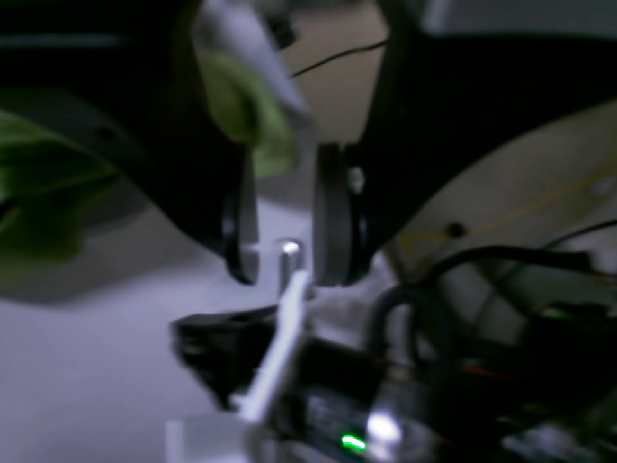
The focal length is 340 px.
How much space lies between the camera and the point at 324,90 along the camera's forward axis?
3.387 feet

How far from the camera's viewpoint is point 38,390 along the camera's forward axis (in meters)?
0.259

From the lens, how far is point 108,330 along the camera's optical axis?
10.26 inches

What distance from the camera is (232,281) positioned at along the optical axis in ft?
0.951

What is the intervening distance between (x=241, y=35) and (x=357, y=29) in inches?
36.47

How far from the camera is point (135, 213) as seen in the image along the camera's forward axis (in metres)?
0.228

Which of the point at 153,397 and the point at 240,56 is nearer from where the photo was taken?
the point at 240,56

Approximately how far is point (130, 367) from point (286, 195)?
19.6 centimetres

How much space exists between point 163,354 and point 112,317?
0.059m

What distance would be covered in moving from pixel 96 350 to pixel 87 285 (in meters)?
0.063

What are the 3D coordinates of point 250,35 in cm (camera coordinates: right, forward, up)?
(-3.6, 21.3, 12.1)

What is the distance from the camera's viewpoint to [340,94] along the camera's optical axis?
105.5 centimetres

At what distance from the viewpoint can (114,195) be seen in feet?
0.709

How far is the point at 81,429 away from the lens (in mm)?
293

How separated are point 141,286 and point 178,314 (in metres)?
0.042

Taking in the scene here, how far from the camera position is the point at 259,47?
21.7 centimetres

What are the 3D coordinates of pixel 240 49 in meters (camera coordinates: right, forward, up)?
(-0.042, 0.212, 0.113)

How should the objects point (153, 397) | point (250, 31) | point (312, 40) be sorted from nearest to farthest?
1. point (250, 31)
2. point (153, 397)
3. point (312, 40)

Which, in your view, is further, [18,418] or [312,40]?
[312,40]

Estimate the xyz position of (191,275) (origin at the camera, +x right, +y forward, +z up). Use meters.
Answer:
(-0.094, 0.270, -0.035)

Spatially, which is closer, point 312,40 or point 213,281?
point 213,281

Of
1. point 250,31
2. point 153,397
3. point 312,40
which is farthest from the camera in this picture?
point 312,40

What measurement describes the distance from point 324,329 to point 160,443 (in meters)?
0.198
